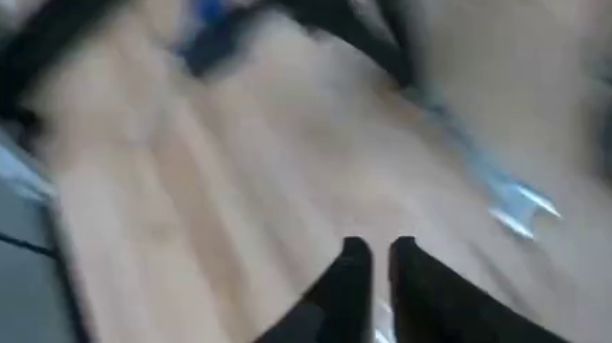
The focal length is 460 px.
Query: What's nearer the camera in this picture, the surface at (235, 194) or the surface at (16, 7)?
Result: The surface at (235, 194).
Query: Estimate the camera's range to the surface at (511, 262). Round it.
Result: 22 cm.
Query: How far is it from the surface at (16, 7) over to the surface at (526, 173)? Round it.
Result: 50 cm.
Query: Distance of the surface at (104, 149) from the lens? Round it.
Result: 37 cm.
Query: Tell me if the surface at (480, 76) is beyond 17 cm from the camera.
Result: Yes.
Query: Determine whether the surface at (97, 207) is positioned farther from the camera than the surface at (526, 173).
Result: Yes.
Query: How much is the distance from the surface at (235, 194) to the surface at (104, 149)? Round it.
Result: 14 cm.
